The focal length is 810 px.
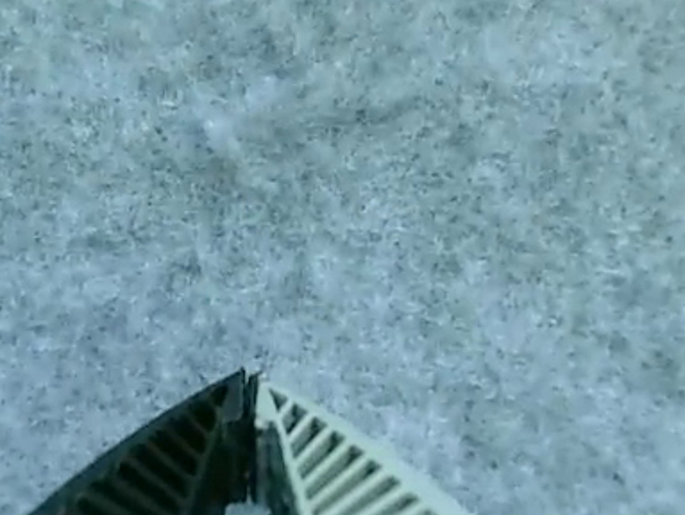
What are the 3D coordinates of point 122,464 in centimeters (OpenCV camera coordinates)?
(-2.7, 2.5, 9.7)

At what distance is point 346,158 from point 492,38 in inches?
1.22

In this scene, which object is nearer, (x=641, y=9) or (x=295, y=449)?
(x=295, y=449)

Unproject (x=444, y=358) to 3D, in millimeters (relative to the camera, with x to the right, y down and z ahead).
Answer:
(16, 16, 127)

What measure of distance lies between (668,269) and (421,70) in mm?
50

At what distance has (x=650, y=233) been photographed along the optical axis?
134mm

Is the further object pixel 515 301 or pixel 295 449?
pixel 515 301

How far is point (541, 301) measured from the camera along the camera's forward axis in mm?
129

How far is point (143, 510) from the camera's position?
0.091m

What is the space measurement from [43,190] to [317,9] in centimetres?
5.4

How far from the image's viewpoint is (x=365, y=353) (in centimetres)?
12.6

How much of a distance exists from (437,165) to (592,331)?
0.036 metres

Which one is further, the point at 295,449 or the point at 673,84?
the point at 673,84

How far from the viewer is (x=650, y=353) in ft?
0.428

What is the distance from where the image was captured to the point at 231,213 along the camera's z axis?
129mm

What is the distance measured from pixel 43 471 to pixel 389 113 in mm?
78

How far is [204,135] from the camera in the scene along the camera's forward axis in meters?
0.130

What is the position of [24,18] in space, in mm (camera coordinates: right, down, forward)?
(-53, -40, 132)

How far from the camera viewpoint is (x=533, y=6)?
0.446 feet

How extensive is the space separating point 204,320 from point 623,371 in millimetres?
66

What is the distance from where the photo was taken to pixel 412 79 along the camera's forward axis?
13.3 centimetres
